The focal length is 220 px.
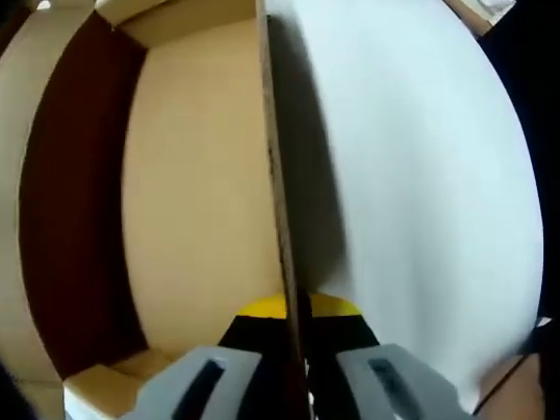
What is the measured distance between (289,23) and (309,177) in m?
0.15

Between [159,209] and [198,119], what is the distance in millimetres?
71

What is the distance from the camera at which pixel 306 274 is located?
12.8 centimetres

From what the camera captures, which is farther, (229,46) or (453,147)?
(229,46)

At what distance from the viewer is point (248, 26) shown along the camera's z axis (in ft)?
0.48

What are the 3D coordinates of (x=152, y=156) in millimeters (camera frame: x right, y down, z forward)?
(-99, -40, 145)

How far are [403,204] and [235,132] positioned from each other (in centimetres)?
12.1

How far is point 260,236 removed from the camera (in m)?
0.13

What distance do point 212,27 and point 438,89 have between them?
216mm

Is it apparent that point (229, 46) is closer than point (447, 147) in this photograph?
No

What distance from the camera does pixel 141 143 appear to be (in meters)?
0.15

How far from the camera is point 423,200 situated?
0.12 metres

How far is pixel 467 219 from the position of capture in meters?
0.12

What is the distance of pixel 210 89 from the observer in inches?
5.69

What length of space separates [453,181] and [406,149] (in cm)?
4.5

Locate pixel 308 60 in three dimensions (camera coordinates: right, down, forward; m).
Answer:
(0.020, -0.114, 0.139)

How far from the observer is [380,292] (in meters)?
0.12

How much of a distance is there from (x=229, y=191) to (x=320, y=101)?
0.09m

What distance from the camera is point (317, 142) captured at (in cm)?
13.3

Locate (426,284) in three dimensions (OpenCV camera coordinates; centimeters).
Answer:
(9.8, 5.3, 11.9)
